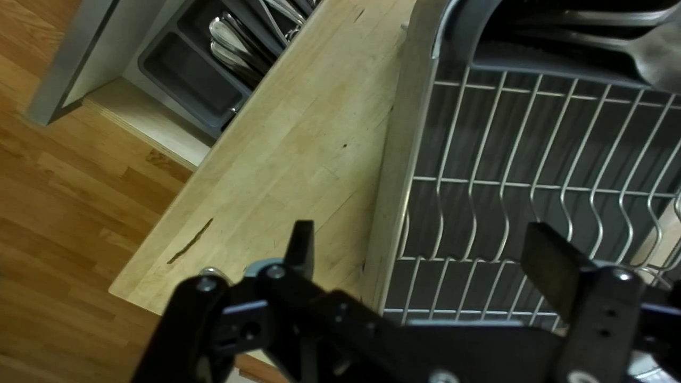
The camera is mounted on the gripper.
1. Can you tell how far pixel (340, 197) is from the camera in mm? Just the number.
412
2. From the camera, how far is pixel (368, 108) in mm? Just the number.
366
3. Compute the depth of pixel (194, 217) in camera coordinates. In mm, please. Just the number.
411
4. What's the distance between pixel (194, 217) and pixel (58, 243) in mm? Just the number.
1481
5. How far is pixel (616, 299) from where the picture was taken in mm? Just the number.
97
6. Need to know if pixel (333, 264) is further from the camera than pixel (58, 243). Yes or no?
No
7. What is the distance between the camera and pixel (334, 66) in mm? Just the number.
345
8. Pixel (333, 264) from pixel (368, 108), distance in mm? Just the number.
189
